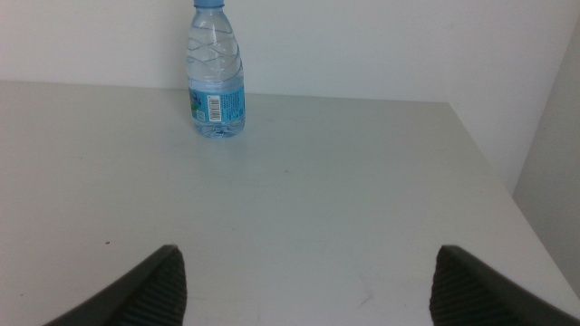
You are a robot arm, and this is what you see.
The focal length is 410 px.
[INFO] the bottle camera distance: 19 inches.
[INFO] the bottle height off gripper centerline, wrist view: 1 inch up.
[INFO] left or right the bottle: Left.
